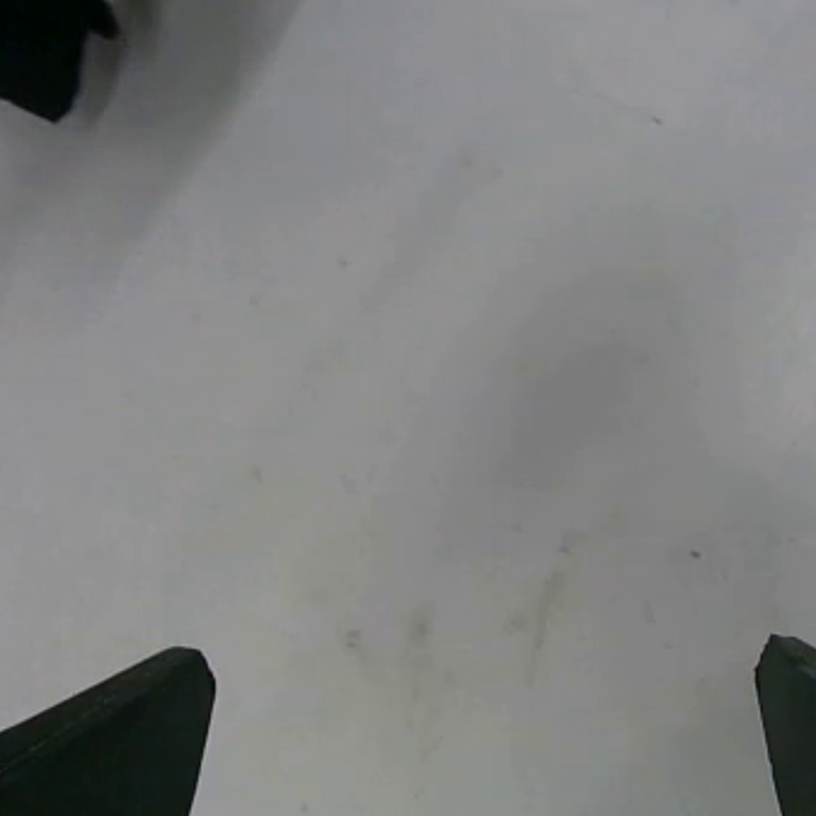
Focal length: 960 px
i need the depth for the fabric near 3,23
Use metres. Answer: 0.345 m
Do you need to move left to be aligned with the fabric near 3,23? Answer: yes
